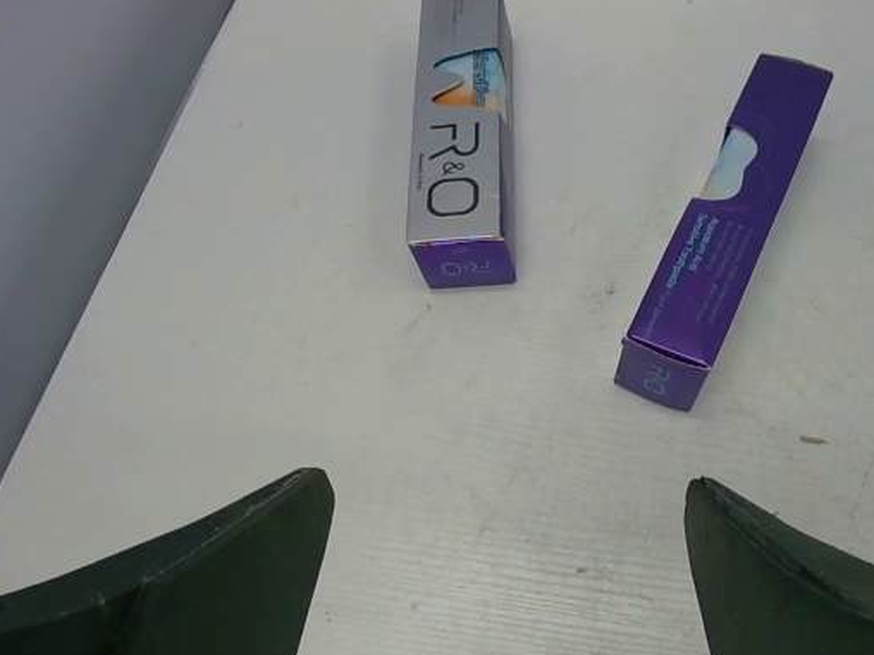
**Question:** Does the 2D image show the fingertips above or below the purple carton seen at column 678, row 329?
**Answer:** below

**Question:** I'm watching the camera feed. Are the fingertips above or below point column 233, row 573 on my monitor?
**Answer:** above

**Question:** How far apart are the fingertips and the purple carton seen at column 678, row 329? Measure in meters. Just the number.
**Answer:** 0.162

